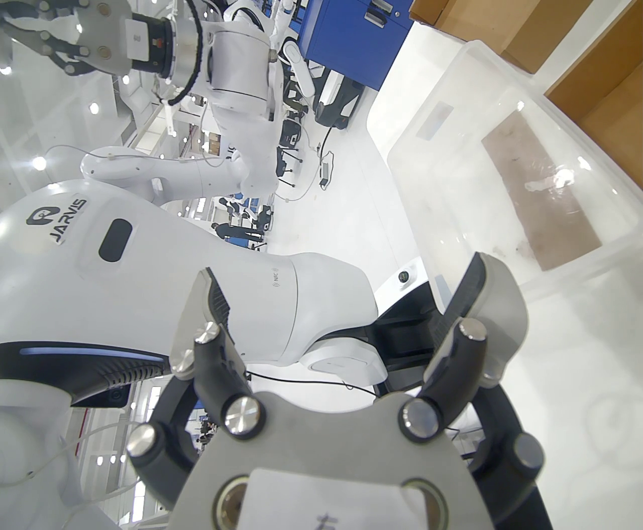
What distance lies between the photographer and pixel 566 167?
10.42 inches

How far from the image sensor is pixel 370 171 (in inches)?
76.14

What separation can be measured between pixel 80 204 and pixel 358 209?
1855mm

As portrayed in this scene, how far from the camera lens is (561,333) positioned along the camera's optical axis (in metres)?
0.253

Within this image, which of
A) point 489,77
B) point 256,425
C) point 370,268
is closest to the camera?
point 256,425

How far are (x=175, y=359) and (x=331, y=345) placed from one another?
1.409 ft

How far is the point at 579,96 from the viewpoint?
227 millimetres

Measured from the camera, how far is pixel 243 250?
0.451 meters

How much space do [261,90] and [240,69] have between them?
0.036m

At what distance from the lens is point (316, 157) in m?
3.025

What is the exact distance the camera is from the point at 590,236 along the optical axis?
24.0cm

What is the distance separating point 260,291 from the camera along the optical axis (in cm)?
40.8

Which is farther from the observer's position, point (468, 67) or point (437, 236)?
point (437, 236)

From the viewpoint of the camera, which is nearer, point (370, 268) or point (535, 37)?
point (535, 37)

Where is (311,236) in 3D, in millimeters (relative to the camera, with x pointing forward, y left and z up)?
(2796, 207, 217)

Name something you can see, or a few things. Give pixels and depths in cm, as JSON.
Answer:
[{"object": "bin", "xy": [401, 145], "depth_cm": 40.9}]

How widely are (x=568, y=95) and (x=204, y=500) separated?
1.264 ft

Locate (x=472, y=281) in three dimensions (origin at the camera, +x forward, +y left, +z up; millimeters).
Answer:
(89, -53, -10)
